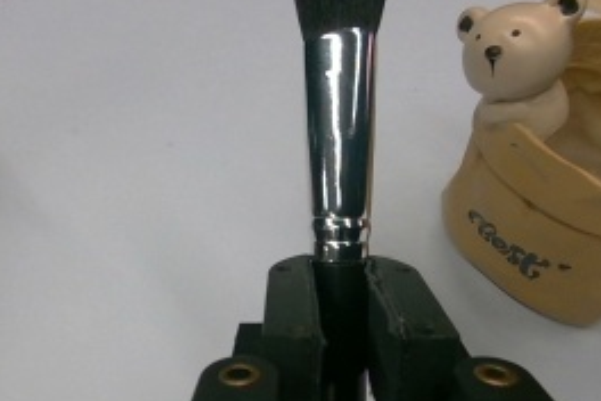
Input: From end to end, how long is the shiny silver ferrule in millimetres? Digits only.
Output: 39
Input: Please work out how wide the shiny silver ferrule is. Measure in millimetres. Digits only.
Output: 10
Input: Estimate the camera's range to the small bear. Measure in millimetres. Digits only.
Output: 126
